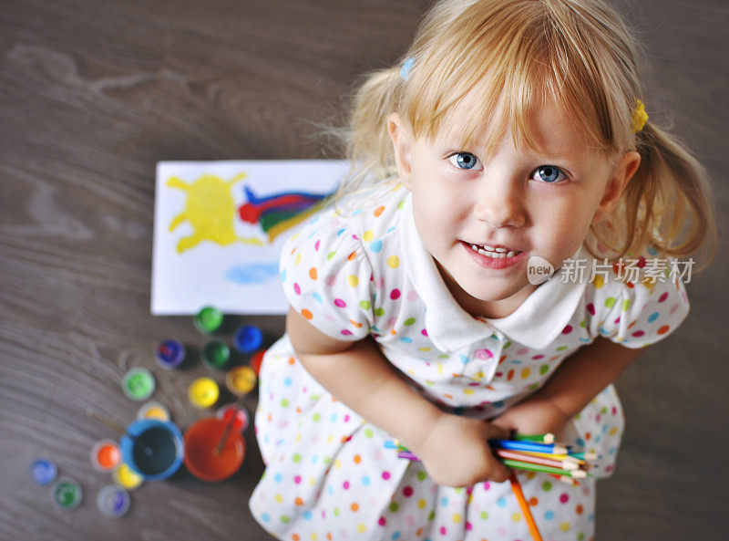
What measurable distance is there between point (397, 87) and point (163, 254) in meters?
0.63

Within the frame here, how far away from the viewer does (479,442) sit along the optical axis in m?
0.75

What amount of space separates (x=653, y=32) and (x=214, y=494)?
3.31 ft

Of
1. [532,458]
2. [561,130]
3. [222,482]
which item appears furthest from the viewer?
[222,482]

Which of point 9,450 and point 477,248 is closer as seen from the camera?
point 477,248

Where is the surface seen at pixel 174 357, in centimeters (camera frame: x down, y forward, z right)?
(13, 107, -28)

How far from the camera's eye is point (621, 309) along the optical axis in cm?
68

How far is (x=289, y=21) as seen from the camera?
126 centimetres

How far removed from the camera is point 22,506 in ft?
3.38

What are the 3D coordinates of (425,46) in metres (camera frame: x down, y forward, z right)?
(-0.17, 0.57, 0.05)

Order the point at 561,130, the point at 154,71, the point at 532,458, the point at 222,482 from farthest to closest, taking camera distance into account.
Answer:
the point at 154,71 → the point at 222,482 → the point at 532,458 → the point at 561,130

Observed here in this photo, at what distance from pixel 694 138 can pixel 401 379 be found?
70 cm

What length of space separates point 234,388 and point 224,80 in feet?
1.67

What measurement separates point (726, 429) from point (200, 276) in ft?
2.64

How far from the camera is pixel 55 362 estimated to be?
3.58ft

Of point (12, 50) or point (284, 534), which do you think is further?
point (12, 50)

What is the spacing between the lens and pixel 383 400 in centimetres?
78

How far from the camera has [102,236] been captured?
114 centimetres

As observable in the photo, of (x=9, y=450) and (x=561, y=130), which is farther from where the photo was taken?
(x=9, y=450)

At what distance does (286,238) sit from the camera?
1.12 metres

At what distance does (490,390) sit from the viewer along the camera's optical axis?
2.53 feet

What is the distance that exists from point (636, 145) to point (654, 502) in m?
0.63

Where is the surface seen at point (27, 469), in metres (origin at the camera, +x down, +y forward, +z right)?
(0.28, 1.04, -0.48)
